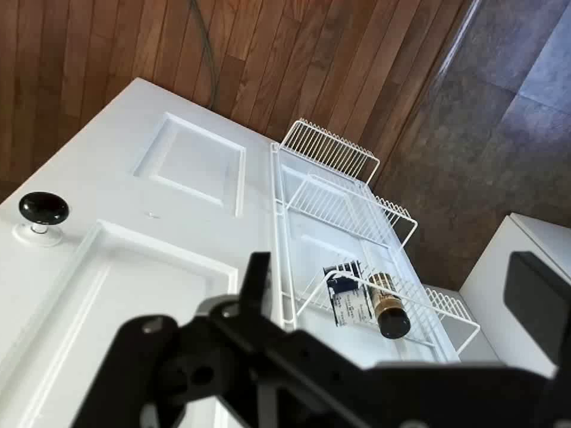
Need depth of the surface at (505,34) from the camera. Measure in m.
~1.150 metres.

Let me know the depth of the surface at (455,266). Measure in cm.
~152.9 centimetres.

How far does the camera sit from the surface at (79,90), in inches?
~50.7 inches.

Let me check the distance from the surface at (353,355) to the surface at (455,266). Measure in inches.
~39.5 inches.

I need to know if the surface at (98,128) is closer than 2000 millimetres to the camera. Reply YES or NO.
YES.

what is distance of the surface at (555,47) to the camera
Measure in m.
~1.166 metres.

